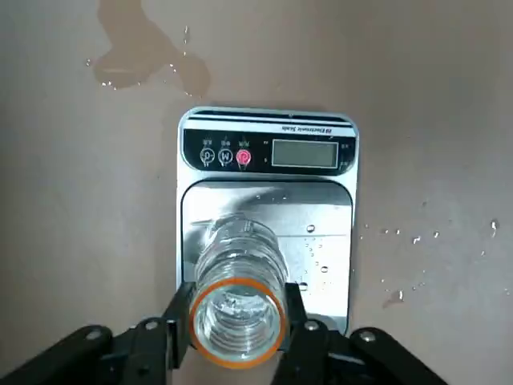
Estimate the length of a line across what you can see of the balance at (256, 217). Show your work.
Actual span ≈ 15.0 cm
Edge pixels: (176, 212), (353, 224)
Span in pixels = √((353 − 176)² + (224 − 212)²) = 177 px
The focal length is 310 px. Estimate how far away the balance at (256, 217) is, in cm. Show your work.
Depth = focal length × actual span / span in pixels = 310 × 15.0 / 177 = 26.3 cm
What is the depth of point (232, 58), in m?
0.26
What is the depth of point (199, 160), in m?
0.25
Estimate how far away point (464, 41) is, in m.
0.27
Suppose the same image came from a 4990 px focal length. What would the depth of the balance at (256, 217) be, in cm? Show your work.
Depth = focal length × actual span / span in pixels = 4990 × 15.0 / 177 = 422.9 cm
